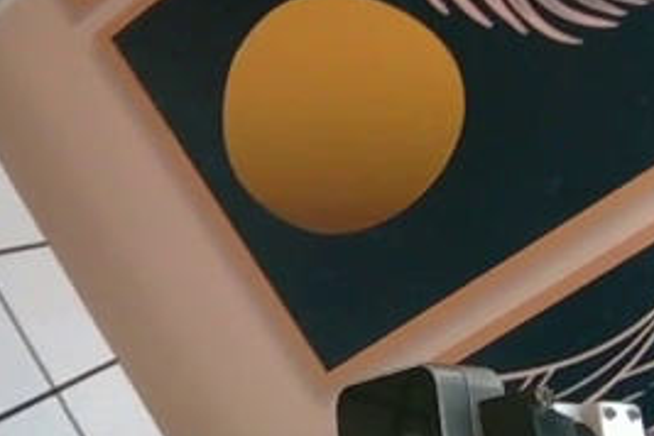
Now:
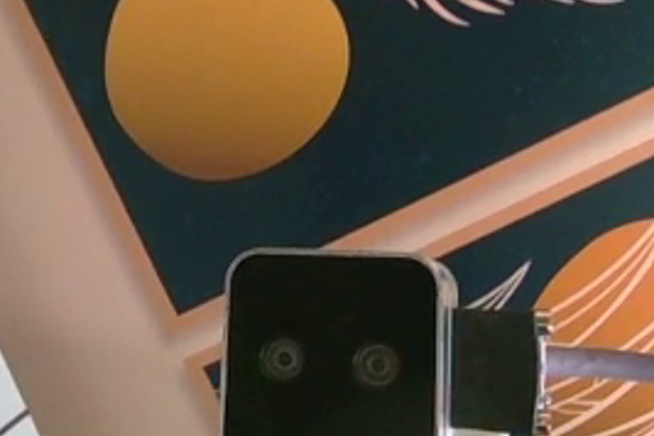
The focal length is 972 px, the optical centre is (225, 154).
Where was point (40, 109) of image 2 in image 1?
[167, 184]
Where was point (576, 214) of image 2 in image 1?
out of view
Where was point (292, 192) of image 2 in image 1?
[425, 235]
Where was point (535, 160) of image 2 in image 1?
out of view
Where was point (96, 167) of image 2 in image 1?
[228, 234]
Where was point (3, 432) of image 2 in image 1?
out of view
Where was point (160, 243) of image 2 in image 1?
[300, 302]
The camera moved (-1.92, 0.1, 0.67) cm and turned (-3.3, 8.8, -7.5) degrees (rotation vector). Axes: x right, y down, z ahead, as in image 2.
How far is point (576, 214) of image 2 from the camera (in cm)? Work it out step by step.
Match in image 1: out of view, so can't triangulate
Depth by eye: about 66.7 cm
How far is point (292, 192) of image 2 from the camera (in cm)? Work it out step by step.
Match in image 1: (425, 235)
Lens distortion: small
Corrected for the turn = (425, 235) rotated by (3.3, -8.8, 7.5) degrees = (265, 193)
Parallax in x = 265 - 292 = -27 px
Pixels from centre = 265 - 225 = 40 px
Depth = (focal length * move right - pixels from centre * move ahead) / parallax = (972 * (-1.92) - 40 * 0.67) / (-27) = (-1866.24 - 26.8) / (-27) = -1893.04 / (-27) = 70.1 cm
